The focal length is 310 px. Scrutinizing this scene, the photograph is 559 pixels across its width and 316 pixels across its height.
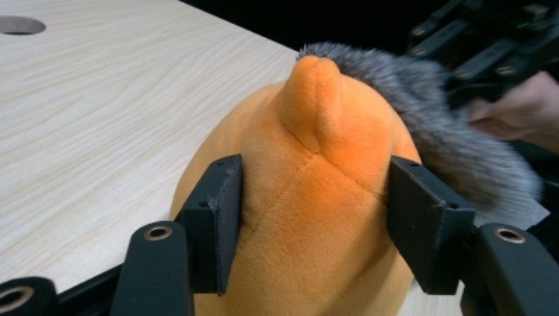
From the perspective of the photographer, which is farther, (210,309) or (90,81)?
(90,81)

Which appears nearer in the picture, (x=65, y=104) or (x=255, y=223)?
(x=255, y=223)

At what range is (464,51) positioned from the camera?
0.204 metres

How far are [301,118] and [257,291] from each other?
5.3 centimetres

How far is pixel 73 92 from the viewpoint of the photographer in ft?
0.889

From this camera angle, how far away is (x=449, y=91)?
0.177m

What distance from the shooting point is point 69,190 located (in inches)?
7.84

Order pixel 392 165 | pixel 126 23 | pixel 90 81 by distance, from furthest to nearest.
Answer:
1. pixel 126 23
2. pixel 90 81
3. pixel 392 165

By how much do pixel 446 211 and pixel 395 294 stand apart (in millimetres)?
44

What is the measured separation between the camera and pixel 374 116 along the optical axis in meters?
0.096

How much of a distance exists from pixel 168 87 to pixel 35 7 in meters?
0.216

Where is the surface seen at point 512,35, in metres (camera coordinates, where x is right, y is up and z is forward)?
(0.144, 0.076, 0.183)

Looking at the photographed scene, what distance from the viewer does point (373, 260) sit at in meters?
0.091

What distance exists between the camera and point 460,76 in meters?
0.175

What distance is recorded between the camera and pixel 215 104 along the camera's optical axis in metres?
0.314

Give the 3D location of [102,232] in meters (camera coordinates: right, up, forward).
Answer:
(-0.106, -0.045, 0.184)

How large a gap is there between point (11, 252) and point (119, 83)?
0.185 meters

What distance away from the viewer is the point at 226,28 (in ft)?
1.558

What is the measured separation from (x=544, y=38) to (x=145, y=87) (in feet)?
1.043

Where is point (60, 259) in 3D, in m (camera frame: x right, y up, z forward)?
(-0.119, -0.055, 0.167)

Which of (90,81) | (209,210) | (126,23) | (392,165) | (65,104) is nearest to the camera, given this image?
(209,210)

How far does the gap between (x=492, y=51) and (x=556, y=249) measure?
331 millimetres

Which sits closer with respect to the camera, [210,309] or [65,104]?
[210,309]
